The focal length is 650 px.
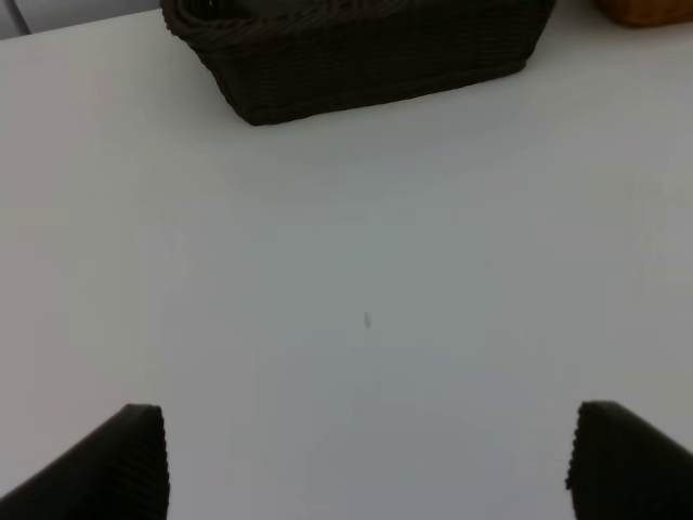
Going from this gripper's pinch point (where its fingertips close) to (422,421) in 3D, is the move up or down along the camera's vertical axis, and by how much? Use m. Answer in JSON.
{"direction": "down", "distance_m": 0.057}

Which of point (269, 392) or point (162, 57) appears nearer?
point (269, 392)

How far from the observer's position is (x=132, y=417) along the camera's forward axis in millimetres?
112

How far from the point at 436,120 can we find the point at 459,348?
202 millimetres

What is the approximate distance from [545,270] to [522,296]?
26 mm

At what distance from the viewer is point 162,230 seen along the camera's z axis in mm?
449

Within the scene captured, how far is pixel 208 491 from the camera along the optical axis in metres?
0.344

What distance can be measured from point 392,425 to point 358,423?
0.73 inches

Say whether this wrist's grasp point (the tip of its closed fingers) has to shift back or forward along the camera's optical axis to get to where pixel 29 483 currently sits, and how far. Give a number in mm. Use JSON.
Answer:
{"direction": "back", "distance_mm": 32}

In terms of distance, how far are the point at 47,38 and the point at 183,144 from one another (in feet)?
0.638

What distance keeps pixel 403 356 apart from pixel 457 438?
0.057 m

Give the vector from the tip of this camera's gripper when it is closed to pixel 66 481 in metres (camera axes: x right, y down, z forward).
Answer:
(-0.043, 0.000, -0.033)

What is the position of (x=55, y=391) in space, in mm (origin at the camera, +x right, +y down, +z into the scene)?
(-169, 73, 378)

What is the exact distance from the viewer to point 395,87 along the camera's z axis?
50.8cm

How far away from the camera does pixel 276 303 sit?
0.412m

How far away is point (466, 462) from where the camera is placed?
1.141ft

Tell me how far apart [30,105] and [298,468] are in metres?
0.371

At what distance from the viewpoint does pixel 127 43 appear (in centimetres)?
57.2

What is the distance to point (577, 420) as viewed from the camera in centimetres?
35.8

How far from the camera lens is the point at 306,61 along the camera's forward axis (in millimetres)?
458

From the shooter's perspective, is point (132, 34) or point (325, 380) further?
point (132, 34)

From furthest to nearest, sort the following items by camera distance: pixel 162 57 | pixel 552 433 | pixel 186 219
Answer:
pixel 162 57 → pixel 186 219 → pixel 552 433

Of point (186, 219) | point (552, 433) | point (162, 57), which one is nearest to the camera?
point (552, 433)

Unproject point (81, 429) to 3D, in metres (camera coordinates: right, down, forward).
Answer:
(-0.149, 0.091, 0.365)

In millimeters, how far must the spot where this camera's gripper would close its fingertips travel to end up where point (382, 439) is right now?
242

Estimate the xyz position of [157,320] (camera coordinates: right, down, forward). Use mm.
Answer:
(-120, 34, 406)

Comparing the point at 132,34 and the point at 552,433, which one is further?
the point at 132,34
